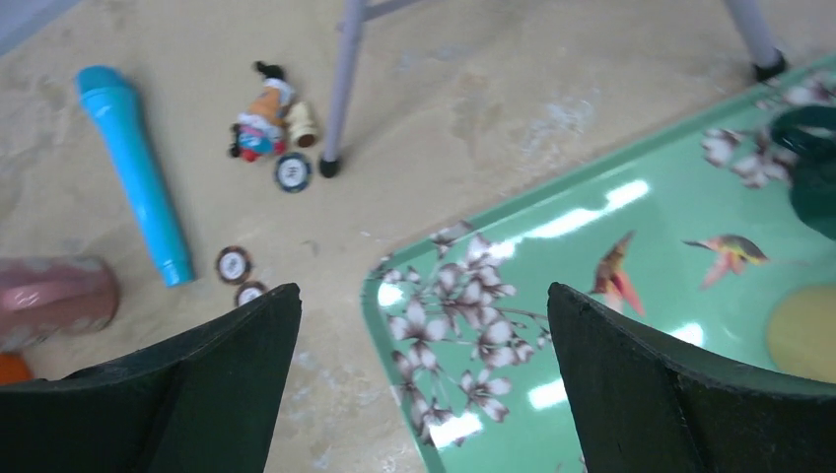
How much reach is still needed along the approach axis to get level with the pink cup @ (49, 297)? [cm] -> approximately 13.2 cm
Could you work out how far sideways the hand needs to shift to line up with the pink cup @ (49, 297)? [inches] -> left 12.6 in
